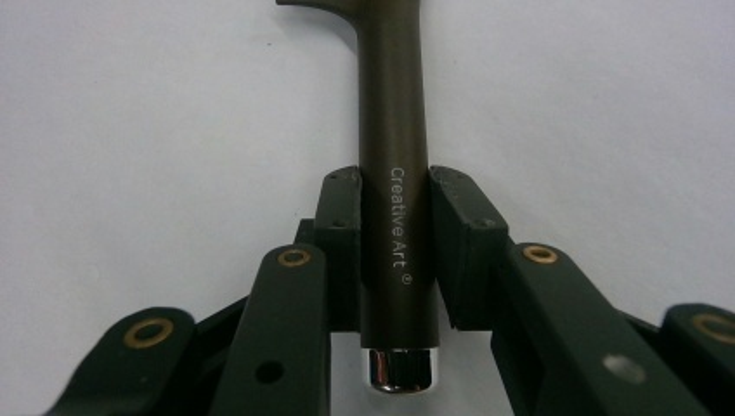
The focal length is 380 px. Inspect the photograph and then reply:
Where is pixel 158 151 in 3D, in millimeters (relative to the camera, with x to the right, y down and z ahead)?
(-66, -18, 120)

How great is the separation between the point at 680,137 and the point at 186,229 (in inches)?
5.84

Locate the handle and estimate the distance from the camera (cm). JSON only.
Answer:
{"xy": [394, 174], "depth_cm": 9.1}

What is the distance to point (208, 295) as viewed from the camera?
107 mm

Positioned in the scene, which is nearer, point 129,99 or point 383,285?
point 383,285

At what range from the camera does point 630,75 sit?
11.5 cm

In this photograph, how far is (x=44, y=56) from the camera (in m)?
0.13

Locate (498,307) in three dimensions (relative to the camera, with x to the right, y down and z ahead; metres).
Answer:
(0.026, 0.020, 0.074)

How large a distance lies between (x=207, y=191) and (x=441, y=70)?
83 millimetres

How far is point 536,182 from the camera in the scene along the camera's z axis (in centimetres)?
10.9

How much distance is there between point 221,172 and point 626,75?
12.9cm

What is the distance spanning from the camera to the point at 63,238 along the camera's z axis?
0.377 ft

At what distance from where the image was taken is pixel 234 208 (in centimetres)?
11.3

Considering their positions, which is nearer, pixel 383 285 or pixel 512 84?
pixel 383 285

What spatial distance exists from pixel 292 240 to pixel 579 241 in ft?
0.27

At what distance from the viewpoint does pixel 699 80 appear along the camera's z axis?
113mm

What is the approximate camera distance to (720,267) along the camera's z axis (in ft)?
0.33
